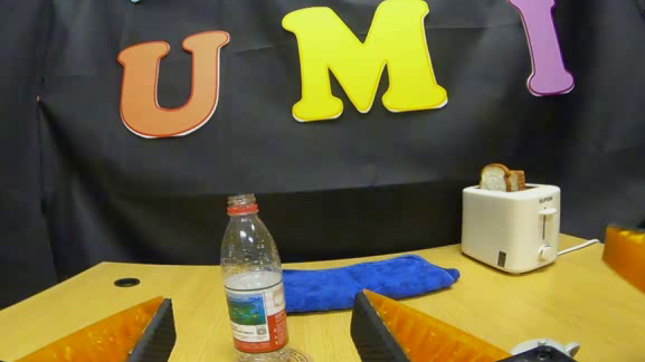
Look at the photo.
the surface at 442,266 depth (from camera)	23.7 inches
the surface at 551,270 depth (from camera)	19.2 inches
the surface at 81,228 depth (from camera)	27.8 inches
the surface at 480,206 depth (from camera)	23.3 inches
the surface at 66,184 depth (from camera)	27.3 inches
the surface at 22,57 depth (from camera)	24.4 inches
